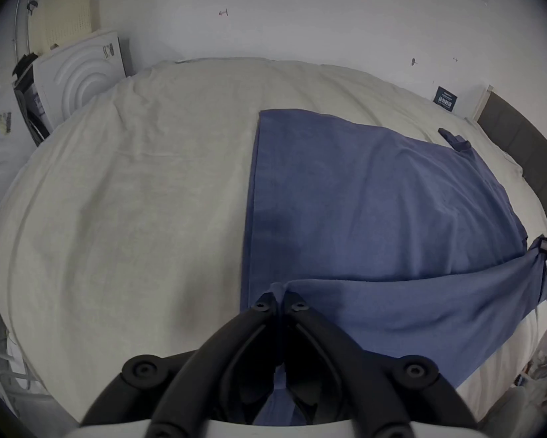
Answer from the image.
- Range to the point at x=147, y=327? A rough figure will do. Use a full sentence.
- The camera sees the point at x=147, y=327 at a depth of 10 cm.
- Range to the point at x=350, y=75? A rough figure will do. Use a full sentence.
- The camera sees the point at x=350, y=75 at a depth of 54 cm.
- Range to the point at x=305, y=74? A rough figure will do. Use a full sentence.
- The camera sees the point at x=305, y=74 at a depth of 46 cm.
